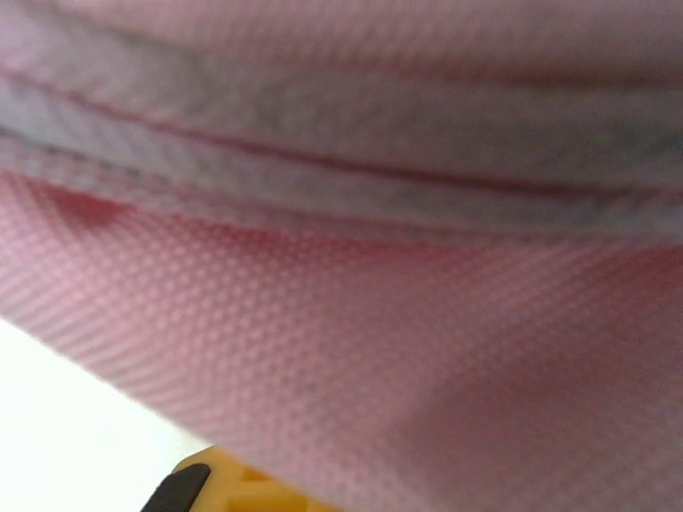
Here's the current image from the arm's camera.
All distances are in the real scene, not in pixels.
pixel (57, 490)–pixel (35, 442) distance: 0.013 m
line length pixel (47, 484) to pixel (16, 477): 0.008 m
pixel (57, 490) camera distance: 0.102 m
